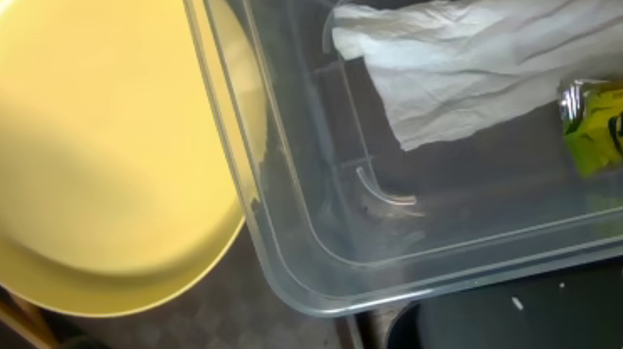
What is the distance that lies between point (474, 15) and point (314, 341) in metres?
0.169

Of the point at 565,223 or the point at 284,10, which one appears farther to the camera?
the point at 284,10

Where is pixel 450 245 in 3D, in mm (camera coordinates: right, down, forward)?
(63, 32, 240)

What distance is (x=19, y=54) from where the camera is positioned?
11.64 inches

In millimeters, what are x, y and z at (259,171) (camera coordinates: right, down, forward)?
(-15, -1, 168)

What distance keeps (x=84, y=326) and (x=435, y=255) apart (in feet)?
0.631

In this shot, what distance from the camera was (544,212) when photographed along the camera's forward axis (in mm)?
230

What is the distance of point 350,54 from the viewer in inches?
9.25

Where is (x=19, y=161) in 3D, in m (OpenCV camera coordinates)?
(-0.153, -0.006, 0.303)

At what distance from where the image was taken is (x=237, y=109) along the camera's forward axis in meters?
0.166

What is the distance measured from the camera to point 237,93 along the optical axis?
0.169 m

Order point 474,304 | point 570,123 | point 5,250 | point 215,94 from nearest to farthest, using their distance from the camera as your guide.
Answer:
1. point 215,94
2. point 570,123
3. point 474,304
4. point 5,250

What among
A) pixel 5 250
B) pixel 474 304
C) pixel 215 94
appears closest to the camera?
pixel 215 94

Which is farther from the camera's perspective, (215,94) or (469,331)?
(469,331)

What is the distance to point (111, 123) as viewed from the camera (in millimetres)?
287

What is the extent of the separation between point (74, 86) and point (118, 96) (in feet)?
0.081

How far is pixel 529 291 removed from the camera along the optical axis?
242 mm

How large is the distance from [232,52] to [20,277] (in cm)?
19.5

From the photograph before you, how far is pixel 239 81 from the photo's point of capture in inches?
6.86

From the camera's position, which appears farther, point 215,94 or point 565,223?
point 565,223

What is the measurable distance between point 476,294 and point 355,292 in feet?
0.365

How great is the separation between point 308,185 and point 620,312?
15.2 centimetres

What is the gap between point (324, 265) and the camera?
0.179m
